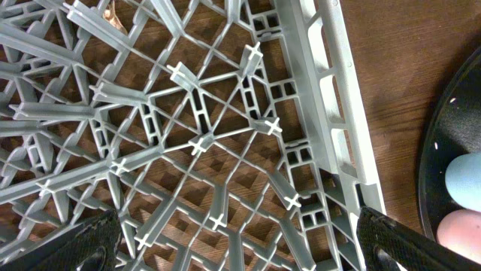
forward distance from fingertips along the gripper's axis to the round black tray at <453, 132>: 16.8 centimeters
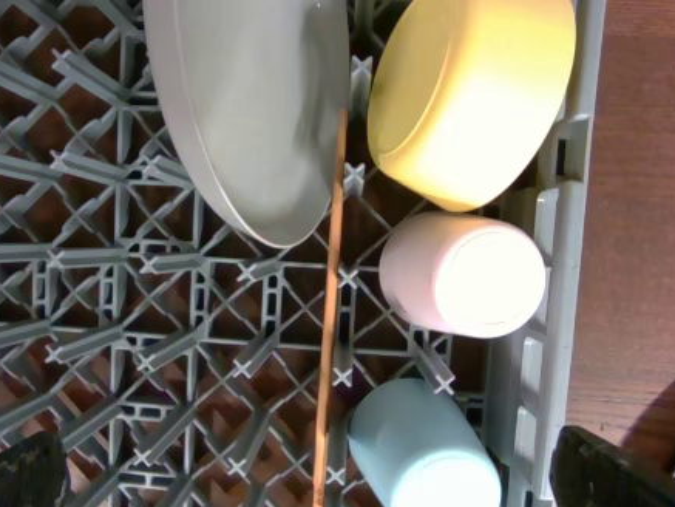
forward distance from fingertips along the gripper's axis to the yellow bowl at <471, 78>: 14.9 centimeters
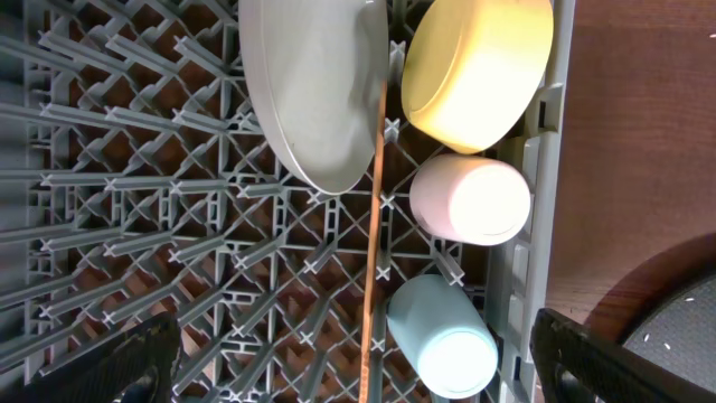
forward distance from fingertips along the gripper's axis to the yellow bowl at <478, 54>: 14.9 centimeters
